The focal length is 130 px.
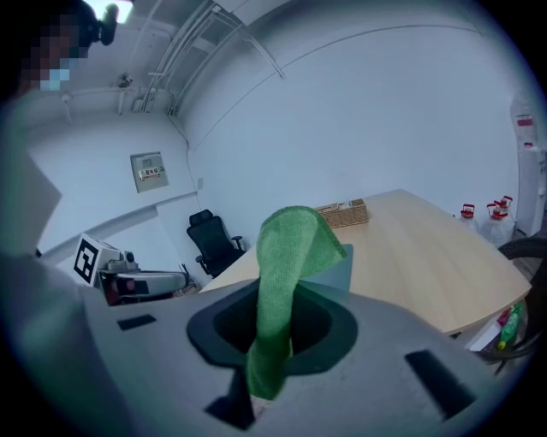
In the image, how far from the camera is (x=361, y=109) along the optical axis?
683 mm

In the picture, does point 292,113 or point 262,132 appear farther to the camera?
point 262,132

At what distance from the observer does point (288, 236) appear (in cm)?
9.9

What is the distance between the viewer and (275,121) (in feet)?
3.488

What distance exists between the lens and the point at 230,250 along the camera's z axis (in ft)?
6.132

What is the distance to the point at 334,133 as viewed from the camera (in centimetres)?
86.8

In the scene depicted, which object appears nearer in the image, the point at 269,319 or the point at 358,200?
the point at 269,319

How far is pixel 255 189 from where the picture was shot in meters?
1.464

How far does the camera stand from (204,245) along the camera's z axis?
169.3 cm

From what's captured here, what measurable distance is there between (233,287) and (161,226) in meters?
2.095

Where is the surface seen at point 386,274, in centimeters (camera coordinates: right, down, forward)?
(28.4, 14.5, 24.8)

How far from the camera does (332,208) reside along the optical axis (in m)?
0.628

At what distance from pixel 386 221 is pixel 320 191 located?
70.2 centimetres

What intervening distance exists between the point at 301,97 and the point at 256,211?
1.297 metres

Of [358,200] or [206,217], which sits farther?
[206,217]

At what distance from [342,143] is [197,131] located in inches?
81.43

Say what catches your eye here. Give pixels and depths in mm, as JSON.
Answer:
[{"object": "cloth", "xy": [288, 274], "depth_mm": 88}, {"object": "notebook", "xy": [339, 276], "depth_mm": 312}]

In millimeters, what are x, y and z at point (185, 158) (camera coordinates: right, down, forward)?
(-1530, -1027, 1855)
